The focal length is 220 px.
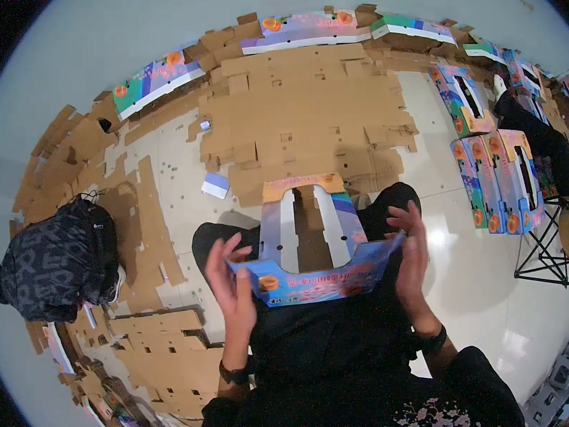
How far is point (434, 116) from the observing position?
762 millimetres

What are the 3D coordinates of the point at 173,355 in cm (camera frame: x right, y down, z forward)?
(-51.5, 62.4, 73.3)

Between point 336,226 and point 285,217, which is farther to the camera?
point 285,217

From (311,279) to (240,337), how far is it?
0.16 m

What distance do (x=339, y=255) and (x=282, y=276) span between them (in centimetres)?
14.5

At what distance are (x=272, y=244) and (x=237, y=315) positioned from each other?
0.725ft

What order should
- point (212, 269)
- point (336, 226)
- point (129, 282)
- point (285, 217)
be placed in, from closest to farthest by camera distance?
point (212, 269)
point (336, 226)
point (285, 217)
point (129, 282)

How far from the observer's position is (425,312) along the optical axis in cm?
29.1

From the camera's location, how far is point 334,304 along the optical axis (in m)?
0.44

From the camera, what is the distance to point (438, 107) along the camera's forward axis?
0.76 m

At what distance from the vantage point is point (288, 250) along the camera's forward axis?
1.583 feet

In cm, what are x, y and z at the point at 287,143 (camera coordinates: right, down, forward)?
(0.8, -24.7, 74.2)

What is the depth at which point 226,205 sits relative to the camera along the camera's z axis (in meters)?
0.81

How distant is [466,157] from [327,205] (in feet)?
2.25

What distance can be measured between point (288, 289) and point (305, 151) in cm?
49.7

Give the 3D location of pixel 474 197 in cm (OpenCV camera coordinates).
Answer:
(80.8, -8.4, 67.2)

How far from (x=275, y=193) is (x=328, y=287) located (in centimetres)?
34.4

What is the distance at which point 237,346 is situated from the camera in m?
0.31

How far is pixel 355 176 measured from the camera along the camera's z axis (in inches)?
28.86

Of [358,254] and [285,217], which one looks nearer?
[358,254]

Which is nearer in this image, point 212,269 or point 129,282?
point 212,269

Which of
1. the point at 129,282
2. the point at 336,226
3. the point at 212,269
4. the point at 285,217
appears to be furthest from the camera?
the point at 129,282

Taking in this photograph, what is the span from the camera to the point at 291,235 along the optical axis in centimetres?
51.7
